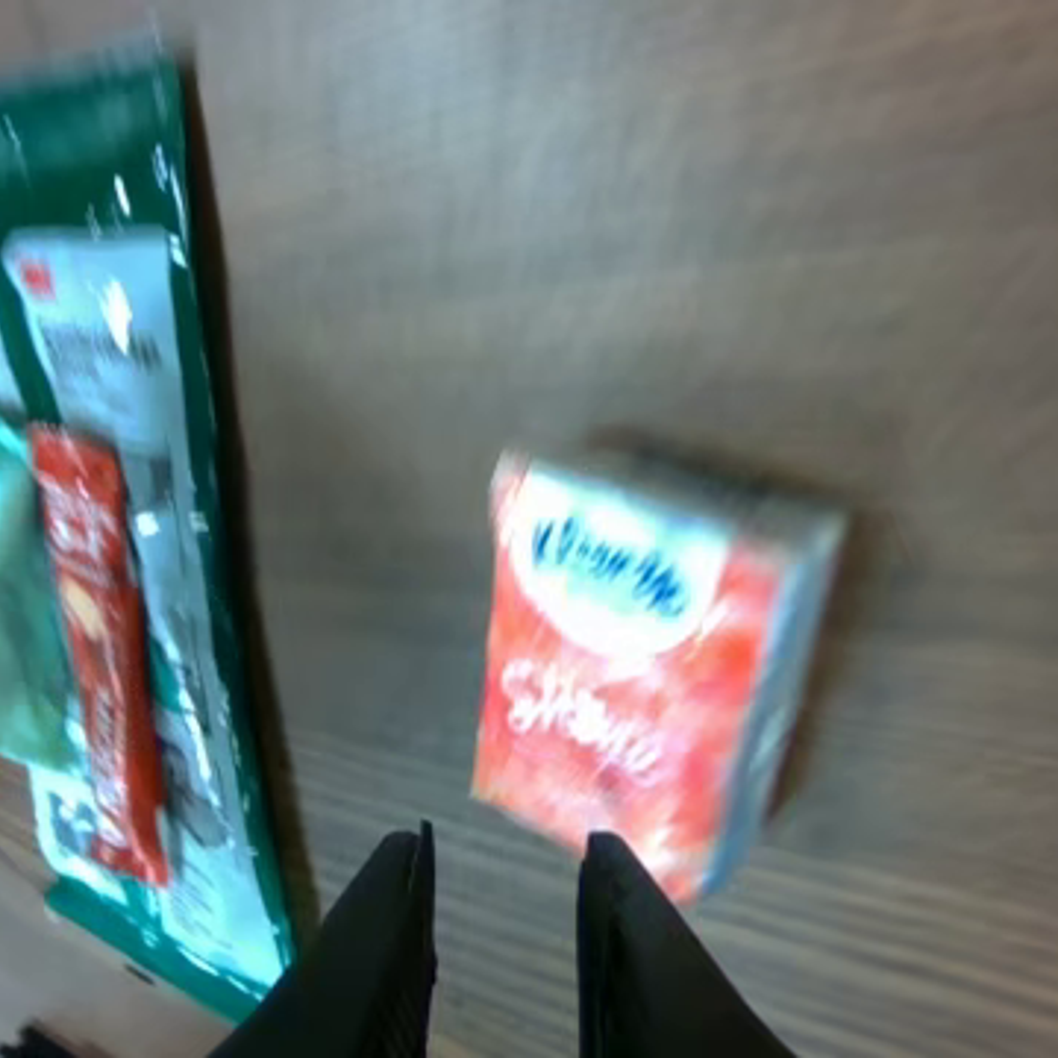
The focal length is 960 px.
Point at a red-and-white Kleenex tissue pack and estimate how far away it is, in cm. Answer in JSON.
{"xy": [662, 562], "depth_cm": 14.7}
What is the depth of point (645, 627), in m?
0.151
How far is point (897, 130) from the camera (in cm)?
13.3
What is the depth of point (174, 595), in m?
0.253
